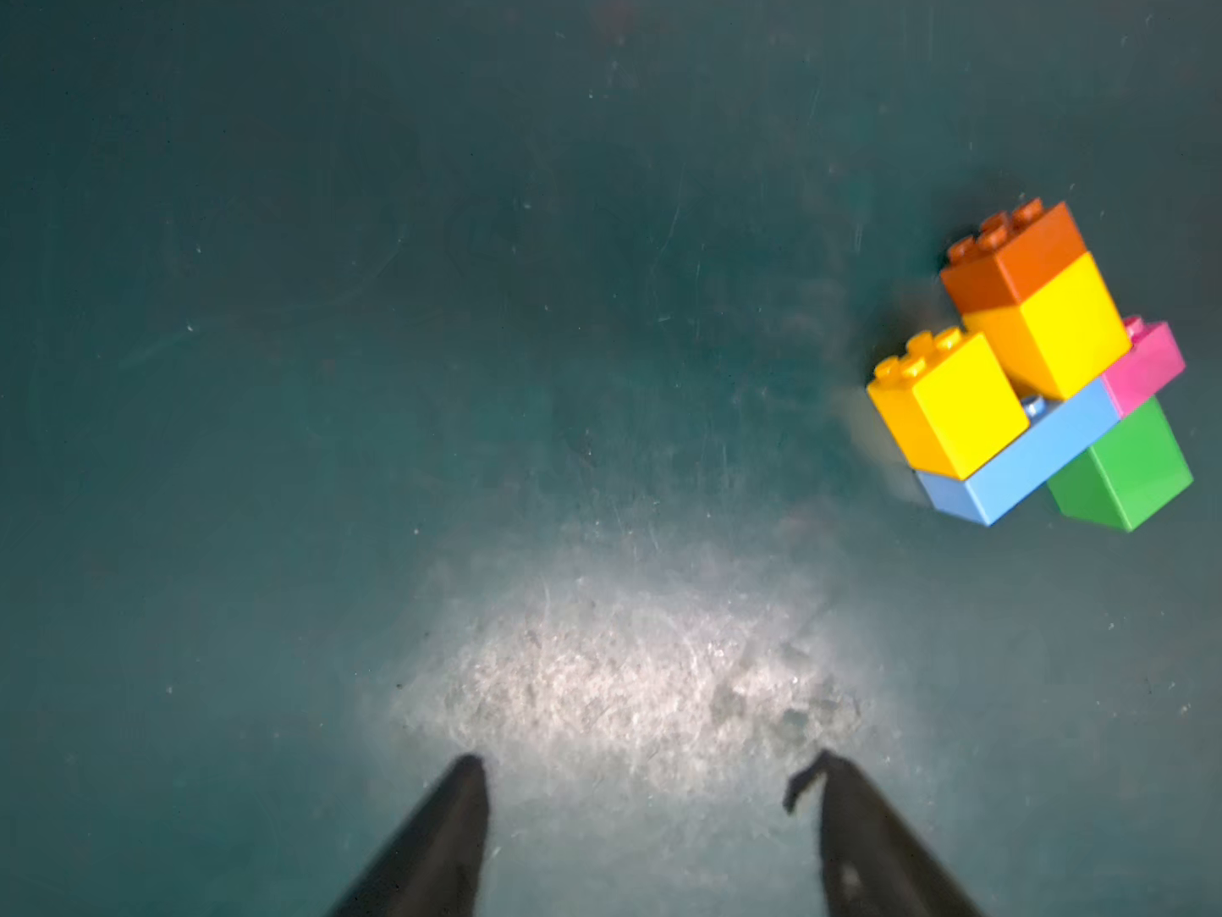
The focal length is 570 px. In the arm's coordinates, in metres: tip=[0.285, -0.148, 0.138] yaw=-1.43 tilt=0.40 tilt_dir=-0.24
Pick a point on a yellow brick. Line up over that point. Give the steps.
Yellow brick: at (939, 390)
Going straight down, the gripper lands at: (602, 581)
Gap right in the picture ≈ 0.117 m
Gap up in the picture ≈ 0.068 m
Picture right, in the arm's axes = (cos(yaw), sin(yaw)) = (cos(-1.43), sin(-1.43)) = (0.140, -0.990)
Picture up, in the arm's axes = (-sin(yaw), cos(yaw)) = (0.990, 0.140)
Move = gap right × picture right + gap up × picture up = 0.117 × (0.140, -0.990) + 0.068 × (0.990, 0.140) = (0.084, -0.106) m
Target = tip + move = (0.285, -0.148) + (0.084, -0.106) = (0.369, -0.254) m
Length of the move = √(0.084² + (-0.106)²) = 0.135 m
Already lined up (within 0.02 m)? 0.135 ≥ 0.02, so no
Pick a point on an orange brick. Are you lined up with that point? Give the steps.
Orange brick: at (1029, 242)
Going straight down, the gripper lands at: (602, 581)
Gap right in the picture ≈ 0.145 m
Gap up in the picture ≈ 0.115 m
Picture right, in the arm's axes = (cos(yaw), sin(yaw)) = (cos(-1.43), sin(-1.43)) = (0.140, -0.990)
Picture up, in the arm's axes = (-sin(yaw), cos(yaw)) = (0.990, 0.140)
Move = gap right × picture right + gap up × picture up = 0.145 × (0.140, -0.990) + 0.115 × (0.990, 0.140) = (0.134, -0.127) m
Target = tip + move = (0.285, -0.148) + (0.134, -0.127) = (0.419, -0.275) m
Length of the move = √(0.134² + (-0.127)²) = 0.185 m
Lined up (within 0.02 m)? 0.185 ≥ 0.02, so no
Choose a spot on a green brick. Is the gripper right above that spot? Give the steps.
Green brick: at (1125, 478)
Going straight down, the gripper lands at: (602, 581)
Gap right in the picture ≈ 0.195 m
Gap up in the picture ≈ 0.037 m
Picture right, in the arm's axes = (cos(yaw), sin(yaw)) = (cos(-1.43), sin(-1.43)) = (0.140, -0.990)
Picture up, in the arm's axes = (-sin(yaw), cos(yaw)) = (0.990, 0.140)
Move = gap right × picture right + gap up × picture up = 0.195 × (0.140, -0.990) + 0.037 × (0.990, 0.140) = (0.064, -0.188) m
Target = tip + move = (0.285, -0.148) + (0.064, -0.188) = (0.349, -0.336) m
Length of the move = √(0.064² + (-0.188)²) = 0.199 m
Lined up (within 0.02 m)? 0.199 ≥ 0.02, so no
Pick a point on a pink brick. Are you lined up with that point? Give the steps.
Pink brick: at (1153, 362)
Going straight down, the gripper lands at: (602, 581)
Gap right in the picture ≈ 0.194 m
Gap up in the picture ≈ 0.077 m
Picture right, in the arm's axes = (cos(yaw), sin(yaw)) = (cos(-1.43), sin(-1.43)) = (0.140, -0.990)
Picture up, in the arm's axes = (-sin(yaw), cos(yaw)) = (0.990, 0.140)
Move = gap right × picture right + gap up × picture up = 0.194 × (0.140, -0.990) + 0.077 × (0.990, 0.140) = (0.103, -0.181) m
Target = tip + move = (0.285, -0.148) + (0.103, -0.181) = (0.388, -0.329) m
Length of the move = √(0.103² + (-0.181)²) = 0.208 m
Lined up (within 0.02 m)? 0.208 ≥ 0.02, so no
